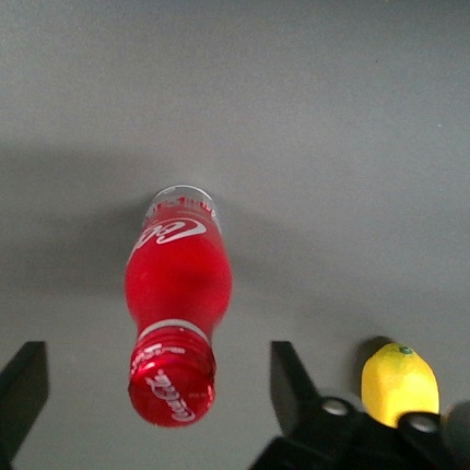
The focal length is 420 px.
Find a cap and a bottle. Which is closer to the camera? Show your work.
Cap: at (173, 365), depth: about 12.5 cm
Bottle: at (178, 283), depth: about 16.4 cm
Depths: 12.5 < 16.4
Closer: cap
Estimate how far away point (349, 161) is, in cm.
29.1
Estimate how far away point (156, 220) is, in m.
0.23
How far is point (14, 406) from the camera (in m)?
0.12
